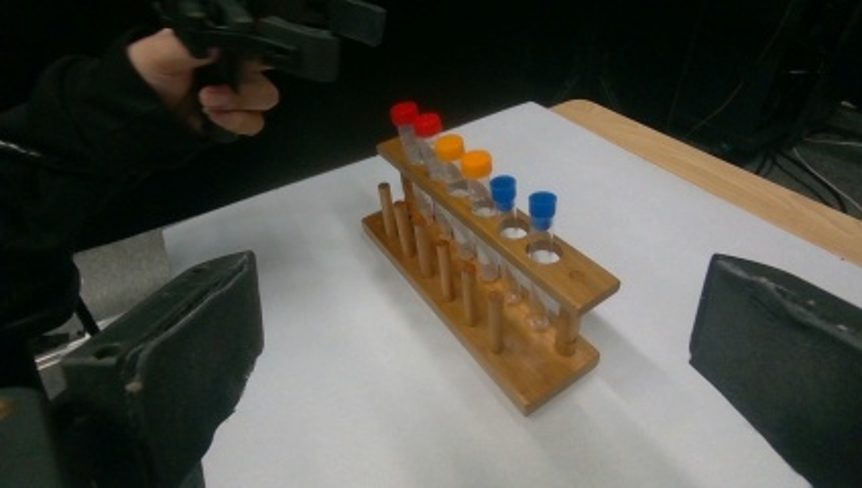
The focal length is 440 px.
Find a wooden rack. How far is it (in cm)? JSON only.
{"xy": [533, 360], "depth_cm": 30.0}
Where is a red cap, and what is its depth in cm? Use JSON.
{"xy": [407, 114], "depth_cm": 34.0}
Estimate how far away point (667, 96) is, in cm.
141.8
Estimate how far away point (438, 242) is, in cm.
31.2
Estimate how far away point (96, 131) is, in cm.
30.5
